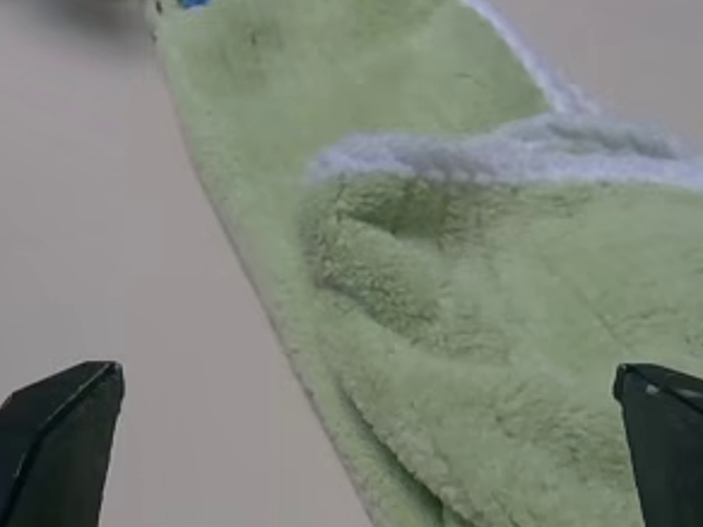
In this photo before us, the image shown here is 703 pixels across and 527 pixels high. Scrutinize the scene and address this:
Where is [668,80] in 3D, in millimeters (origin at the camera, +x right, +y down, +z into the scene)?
(104, -60, 327)

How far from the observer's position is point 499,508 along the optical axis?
18.5 cm

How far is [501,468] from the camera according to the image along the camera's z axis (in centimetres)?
19.1

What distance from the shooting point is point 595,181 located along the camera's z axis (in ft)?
0.806

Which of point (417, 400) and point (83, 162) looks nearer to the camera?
point (417, 400)

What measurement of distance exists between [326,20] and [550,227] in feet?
0.433

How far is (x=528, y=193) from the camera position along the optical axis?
24.2 cm

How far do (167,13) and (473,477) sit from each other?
0.207m

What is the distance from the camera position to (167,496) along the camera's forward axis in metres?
0.196

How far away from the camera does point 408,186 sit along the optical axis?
223 millimetres

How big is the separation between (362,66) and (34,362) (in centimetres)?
14.7

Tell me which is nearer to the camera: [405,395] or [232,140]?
[405,395]

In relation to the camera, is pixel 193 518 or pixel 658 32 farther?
pixel 658 32

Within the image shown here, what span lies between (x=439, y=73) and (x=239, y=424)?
0.145m

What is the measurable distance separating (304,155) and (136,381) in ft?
0.290

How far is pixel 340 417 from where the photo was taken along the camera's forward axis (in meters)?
0.209

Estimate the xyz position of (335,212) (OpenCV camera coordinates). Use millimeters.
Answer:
(-4, -11, 221)

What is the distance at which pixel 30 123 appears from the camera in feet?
0.958

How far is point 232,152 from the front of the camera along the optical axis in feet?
0.902

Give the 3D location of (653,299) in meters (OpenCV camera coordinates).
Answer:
(0.067, 0.008, 0.218)
